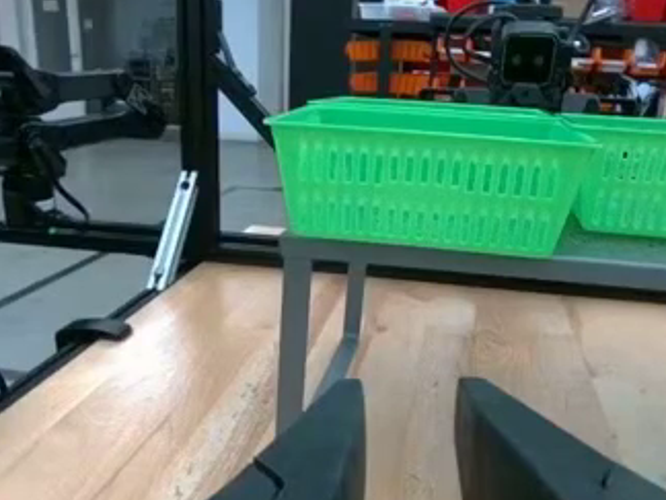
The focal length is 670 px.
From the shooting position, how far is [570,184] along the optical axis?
32.2cm

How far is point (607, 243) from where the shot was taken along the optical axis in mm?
360

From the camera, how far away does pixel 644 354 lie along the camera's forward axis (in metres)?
0.522

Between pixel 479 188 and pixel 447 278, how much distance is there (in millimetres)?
345

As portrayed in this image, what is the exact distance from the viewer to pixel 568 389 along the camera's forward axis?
1.513 feet

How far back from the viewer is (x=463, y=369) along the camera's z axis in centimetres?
48.2

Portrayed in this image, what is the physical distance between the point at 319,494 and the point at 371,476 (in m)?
0.313

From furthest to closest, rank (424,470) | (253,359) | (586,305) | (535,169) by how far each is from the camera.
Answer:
(586,305)
(253,359)
(424,470)
(535,169)

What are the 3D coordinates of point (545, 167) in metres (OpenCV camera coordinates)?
(0.103, -0.039, 0.320)

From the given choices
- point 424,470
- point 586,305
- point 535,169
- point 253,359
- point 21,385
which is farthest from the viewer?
point 586,305

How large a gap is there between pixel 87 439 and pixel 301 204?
18.5 centimetres

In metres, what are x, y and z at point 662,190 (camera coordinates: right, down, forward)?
(0.177, -0.032, 0.352)

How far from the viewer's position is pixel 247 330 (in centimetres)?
52.6

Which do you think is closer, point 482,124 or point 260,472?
point 260,472

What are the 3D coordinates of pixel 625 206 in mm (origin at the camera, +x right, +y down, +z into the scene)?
(161, -23, 362)

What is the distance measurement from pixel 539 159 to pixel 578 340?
0.892ft

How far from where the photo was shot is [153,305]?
558mm

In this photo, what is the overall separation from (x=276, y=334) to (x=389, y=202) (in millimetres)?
221

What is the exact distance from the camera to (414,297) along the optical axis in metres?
0.611

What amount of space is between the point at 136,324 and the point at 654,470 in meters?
0.381

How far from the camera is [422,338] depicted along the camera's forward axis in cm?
52.7

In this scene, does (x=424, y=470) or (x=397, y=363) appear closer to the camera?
(x=424, y=470)
